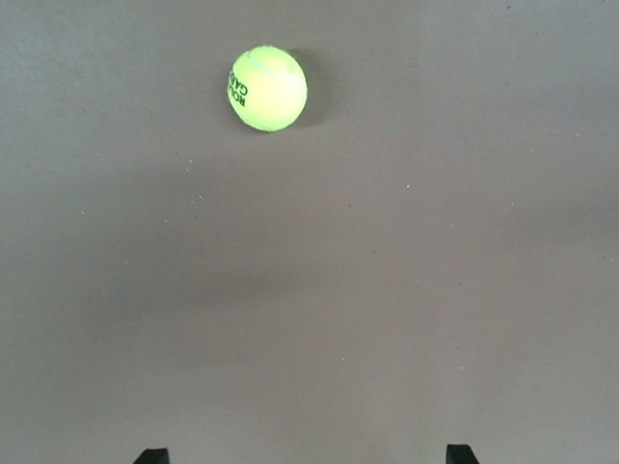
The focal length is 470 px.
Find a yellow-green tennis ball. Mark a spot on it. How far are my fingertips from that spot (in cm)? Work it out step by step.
Where the fingertips would meet: pixel (311, 457), depth ≈ 16.4 cm
Yellow-green tennis ball: pixel (268, 84), depth ≈ 37.8 cm
Forward = object depth - fingertip depth = 37.8 - 16.4 = 21.4 cm
Right of the fingertips ≈ -4.8 cm
Down from the fingertips ≈ -22.1 cm
Distance = sqrt(forward^2 + right^2 + down^2) = sqrt(21.4^2 + (-4.8)^2 + (-22.1)^2) = 31.1 cm
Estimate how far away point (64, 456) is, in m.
0.629
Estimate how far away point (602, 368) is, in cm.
57.1
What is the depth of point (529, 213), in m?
0.487
